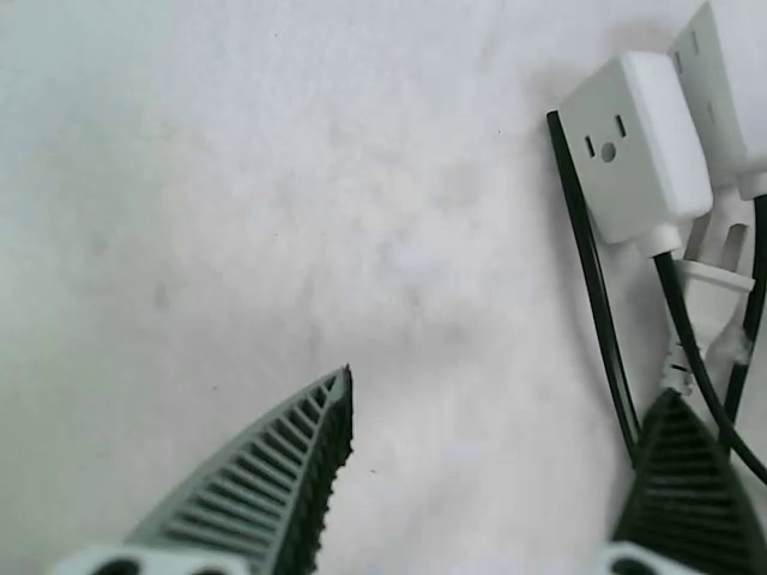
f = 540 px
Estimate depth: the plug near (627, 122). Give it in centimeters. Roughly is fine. 14
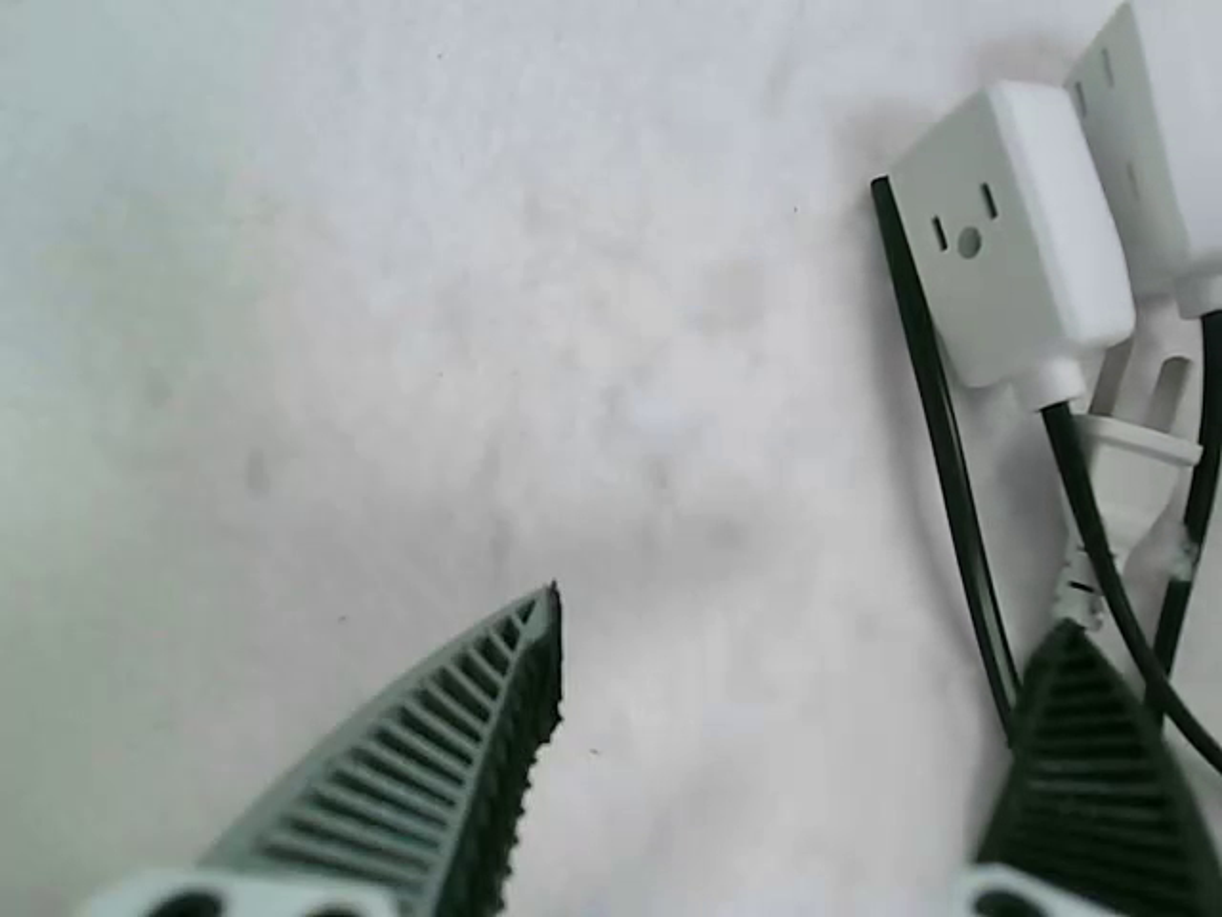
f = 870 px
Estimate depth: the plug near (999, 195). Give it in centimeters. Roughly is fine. 14
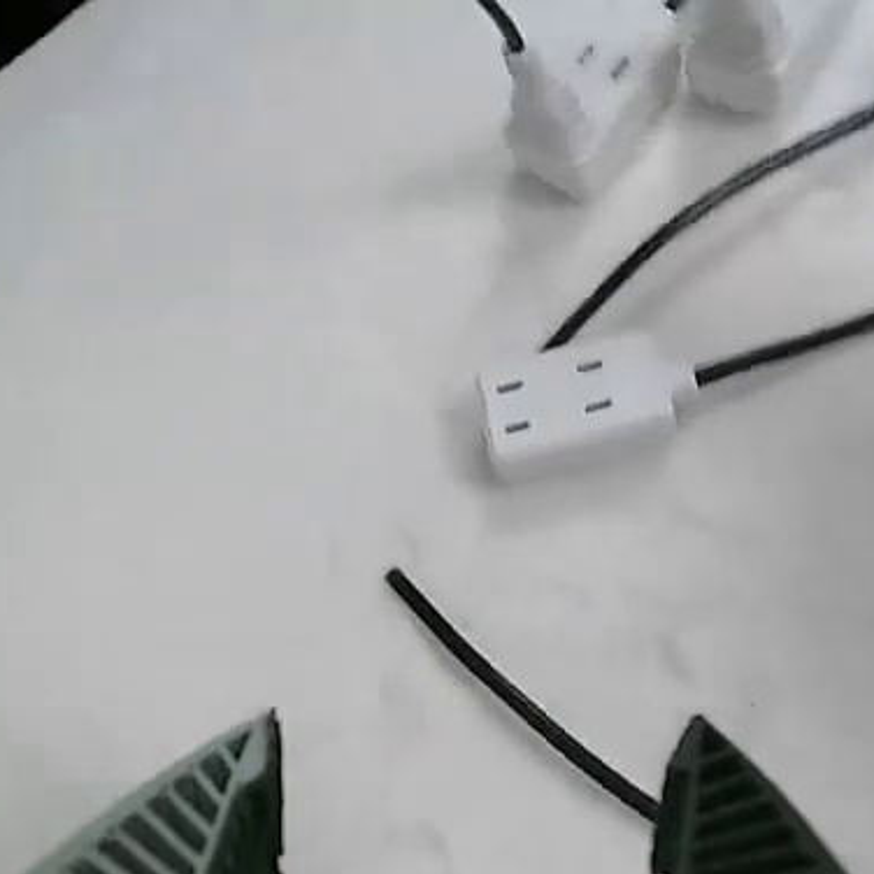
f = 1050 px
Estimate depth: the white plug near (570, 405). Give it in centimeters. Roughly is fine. 26
